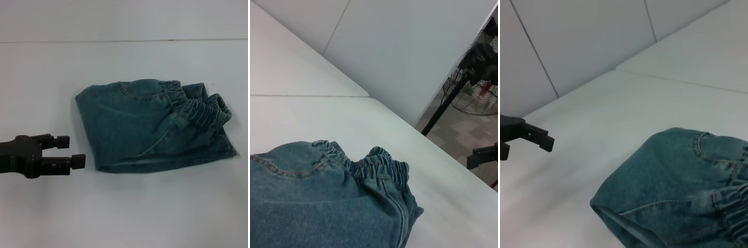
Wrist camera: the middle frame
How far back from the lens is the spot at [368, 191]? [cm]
Somewhere near 43.9 centimeters.
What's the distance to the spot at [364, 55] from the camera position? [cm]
100.4 centimeters or so.
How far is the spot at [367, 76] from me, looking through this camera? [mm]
1008 millimeters or so.
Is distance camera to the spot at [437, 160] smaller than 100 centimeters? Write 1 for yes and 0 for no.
1
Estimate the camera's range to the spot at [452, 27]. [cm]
Its depth is about 87.1 centimeters.
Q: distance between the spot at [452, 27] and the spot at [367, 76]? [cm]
approx 29.8 centimeters
